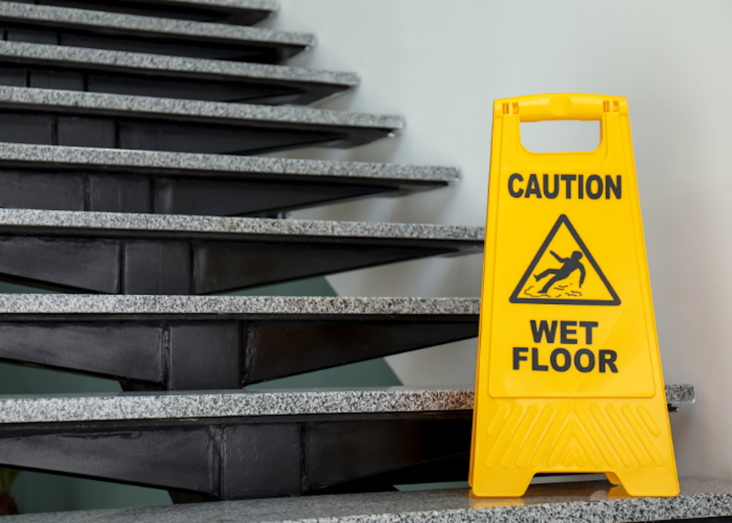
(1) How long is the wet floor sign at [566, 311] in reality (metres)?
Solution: 0.6 metres.
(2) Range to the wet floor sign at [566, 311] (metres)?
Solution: 1.6 metres.
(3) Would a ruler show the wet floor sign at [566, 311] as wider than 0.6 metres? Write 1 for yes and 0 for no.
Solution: 0
